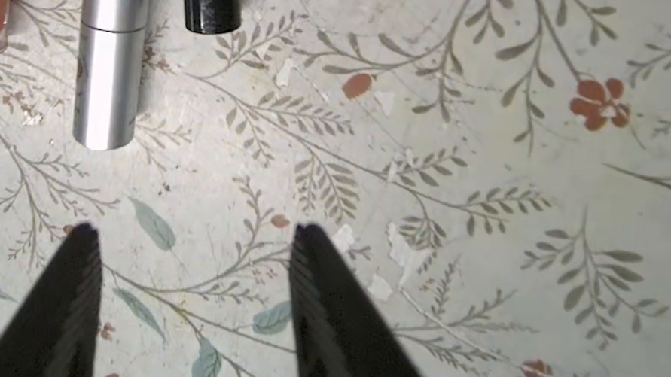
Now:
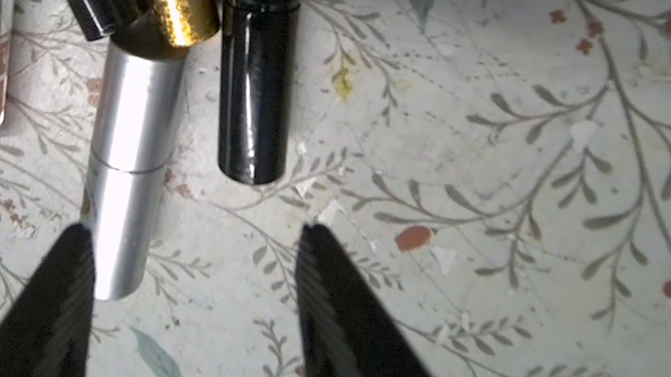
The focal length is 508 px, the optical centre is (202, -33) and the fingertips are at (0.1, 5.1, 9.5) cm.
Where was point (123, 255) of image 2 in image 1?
[114, 108]
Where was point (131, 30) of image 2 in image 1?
out of view
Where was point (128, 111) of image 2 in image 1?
out of view
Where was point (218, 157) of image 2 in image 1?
[185, 24]
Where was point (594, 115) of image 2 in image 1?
out of view
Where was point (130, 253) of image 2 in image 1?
[120, 106]
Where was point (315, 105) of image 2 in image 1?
out of view
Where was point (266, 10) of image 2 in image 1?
out of view
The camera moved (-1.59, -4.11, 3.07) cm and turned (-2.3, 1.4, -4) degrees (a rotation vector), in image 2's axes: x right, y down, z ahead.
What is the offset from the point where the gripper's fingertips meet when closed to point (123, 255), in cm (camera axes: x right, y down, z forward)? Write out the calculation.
In image 1: (114, 108)
Lens distortion: small
Without the rotation = (114, 108) rotated by (2.3, -1.4, 4) degrees = (93, 80)
Shift in y = 80 − 255 = -175 px
Pixels from centre = 80 − (-33) = 113 px
Depth = (focal length × move down − pixels from centre × move ahead) ÷ shift = (508 × (-4.11) − 113 × 3.07) ÷ (-175) = (-2087.88 − 346.91) ÷ (-175) = -2434.79 ÷ (-175) = 13.9 cm
Right of the camera ≈ -2.2 cm
Down from the camera ≈ 7.4 cm
Offset = (right, down, depth) − fingertips = (-2.2, 7.4, 13.9) − (0.1, 5.1, 9.5) = (-2.3, 2.3, 4.4) cm
Between the fingers? no
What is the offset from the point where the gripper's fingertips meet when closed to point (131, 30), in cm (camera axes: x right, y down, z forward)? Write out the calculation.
In image 1: out of view, so can't triangulate
Depth ≈ 13.9 cm
Right of the camera = (x − centre x) × depth ÷ focal length = (131 − 202) × 13.9 ÷ 508 = -1.9 cm
Down from the camera = (y − centre y) × depth ÷ focal length = (30 − (-33)) × 13.9 ÷ 508 = 1.7 cm
Offset = (right, down, depth) − fingertips = (-1.9, 1.7, 13.9) − (0.1, 5.1, 9.5) = (-2.0, -3.4, 4.4) cm
Between the fingers? no
